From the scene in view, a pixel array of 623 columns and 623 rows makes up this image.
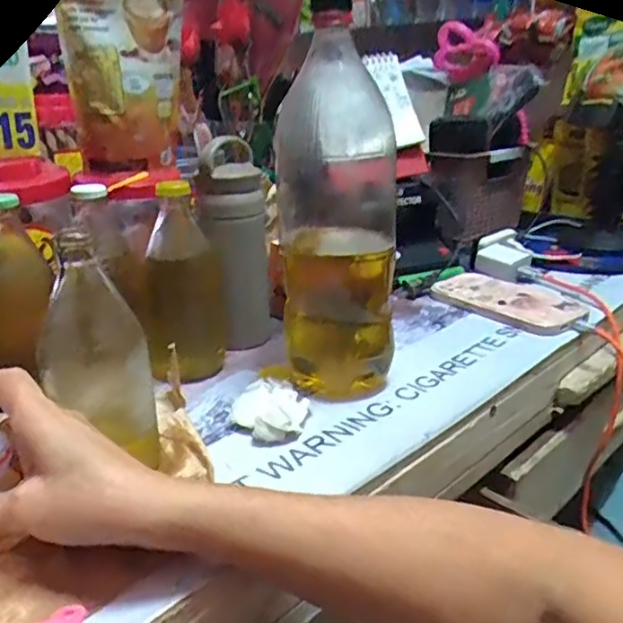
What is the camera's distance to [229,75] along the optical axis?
0.775m

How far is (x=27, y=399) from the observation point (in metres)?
0.338

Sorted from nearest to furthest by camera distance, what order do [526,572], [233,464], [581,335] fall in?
[526,572], [233,464], [581,335]

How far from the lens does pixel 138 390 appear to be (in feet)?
1.356

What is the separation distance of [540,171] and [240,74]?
0.522 m

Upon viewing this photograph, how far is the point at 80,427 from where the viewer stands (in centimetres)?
33.4

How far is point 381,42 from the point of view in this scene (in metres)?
1.215

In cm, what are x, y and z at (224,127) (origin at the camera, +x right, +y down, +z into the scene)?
(-11.1, -23.4, 78.3)

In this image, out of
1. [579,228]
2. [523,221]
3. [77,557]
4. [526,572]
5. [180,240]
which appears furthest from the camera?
[523,221]

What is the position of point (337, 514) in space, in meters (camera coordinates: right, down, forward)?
(0.014, 0.108, 0.327)

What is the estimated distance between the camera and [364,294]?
486 millimetres

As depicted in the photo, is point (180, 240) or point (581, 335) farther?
point (581, 335)

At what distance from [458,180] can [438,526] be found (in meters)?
0.669

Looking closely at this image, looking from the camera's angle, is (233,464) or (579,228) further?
(579,228)

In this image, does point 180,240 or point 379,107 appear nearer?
point 379,107

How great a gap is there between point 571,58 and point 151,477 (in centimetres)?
95.0

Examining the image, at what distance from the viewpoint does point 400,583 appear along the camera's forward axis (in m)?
0.311

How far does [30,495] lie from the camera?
0.311m

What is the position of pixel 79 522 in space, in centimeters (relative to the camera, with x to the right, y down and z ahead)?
(-11.7, 10.6, 30.8)

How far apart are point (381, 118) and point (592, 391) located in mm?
355

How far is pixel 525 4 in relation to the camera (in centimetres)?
107.3

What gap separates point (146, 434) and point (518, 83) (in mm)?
777

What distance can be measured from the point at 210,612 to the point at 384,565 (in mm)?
105
